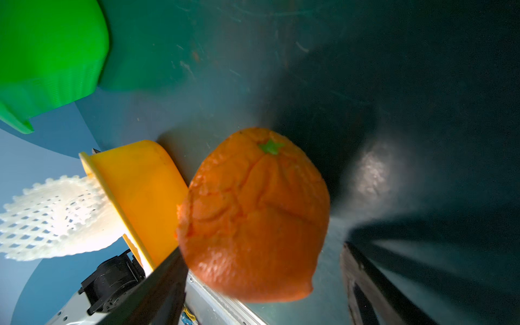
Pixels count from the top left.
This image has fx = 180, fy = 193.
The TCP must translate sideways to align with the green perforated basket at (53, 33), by 16.9 cm to the left.
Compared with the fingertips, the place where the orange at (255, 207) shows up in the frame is higher.
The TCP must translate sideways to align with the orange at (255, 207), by 0.2 cm to the left.
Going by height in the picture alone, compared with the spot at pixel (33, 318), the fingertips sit higher.
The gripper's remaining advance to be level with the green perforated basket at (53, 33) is 10.7 cm.
